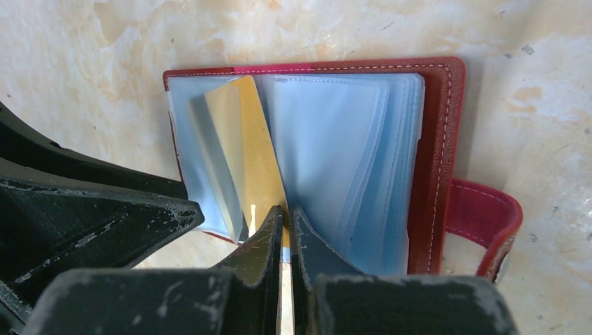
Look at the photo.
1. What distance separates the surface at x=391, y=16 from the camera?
About 10.7 cm
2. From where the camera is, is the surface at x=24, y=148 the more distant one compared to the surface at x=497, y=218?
Yes
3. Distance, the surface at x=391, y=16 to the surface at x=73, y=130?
About 30.5 cm
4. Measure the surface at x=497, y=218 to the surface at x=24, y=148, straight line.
About 21.5 cm
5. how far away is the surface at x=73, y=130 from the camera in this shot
About 28.5 cm
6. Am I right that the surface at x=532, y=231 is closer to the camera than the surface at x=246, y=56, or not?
Yes
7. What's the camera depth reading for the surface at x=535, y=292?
About 10.5 cm
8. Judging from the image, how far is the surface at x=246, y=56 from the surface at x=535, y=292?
About 15.3 cm
